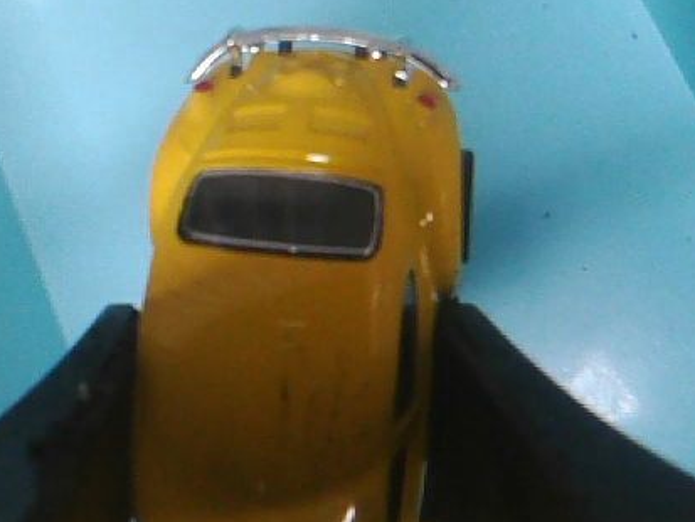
nearer the camera, the point at (74, 260) or the point at (261, 238):
the point at (261, 238)
greater camera distance (the point at (466, 462), the open blue box at (623, 138)):
the open blue box at (623, 138)
the yellow beetle at (288, 357) depth:
9.6 centimeters
the point at (88, 224) camera range:
28.1 centimeters
the point at (401, 420) depth:
10.3 centimeters
the point at (564, 140) z-depth:
26.5 centimeters
the point at (22, 388) depth (from camera):
24.5 centimeters
